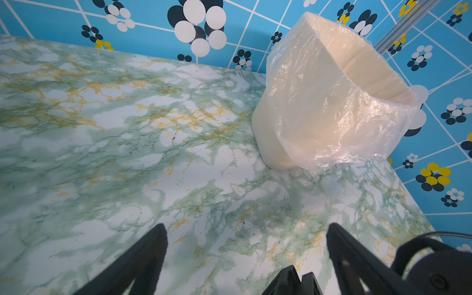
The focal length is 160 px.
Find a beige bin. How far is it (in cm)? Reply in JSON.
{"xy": [336, 101], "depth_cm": 22.0}
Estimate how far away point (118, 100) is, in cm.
36.0
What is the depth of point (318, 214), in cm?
41.6
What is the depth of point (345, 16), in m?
0.560
